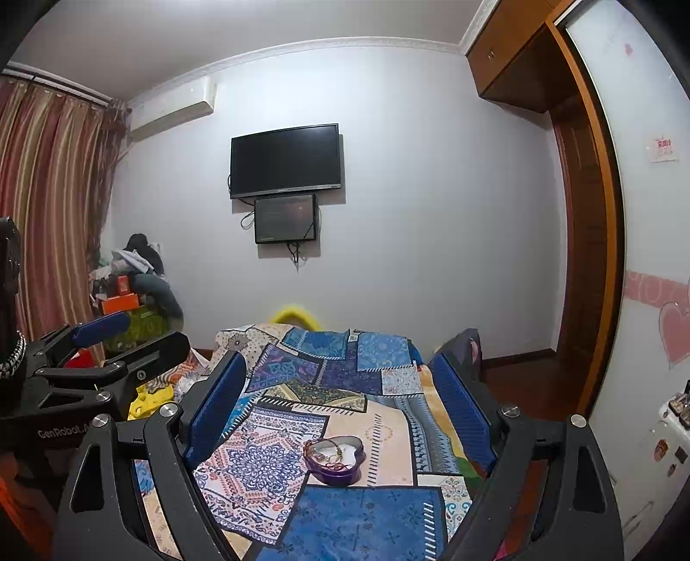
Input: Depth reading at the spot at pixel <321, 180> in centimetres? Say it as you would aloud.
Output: one hundred fifty-three centimetres
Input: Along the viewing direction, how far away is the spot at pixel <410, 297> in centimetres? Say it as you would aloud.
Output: one hundred sixty-eight centimetres
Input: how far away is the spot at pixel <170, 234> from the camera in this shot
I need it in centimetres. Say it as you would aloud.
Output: one hundred seventy-three centimetres
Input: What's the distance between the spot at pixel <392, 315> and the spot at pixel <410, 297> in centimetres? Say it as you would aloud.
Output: seventeen centimetres
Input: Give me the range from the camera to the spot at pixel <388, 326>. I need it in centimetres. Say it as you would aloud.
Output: one hundred seventy-two centimetres
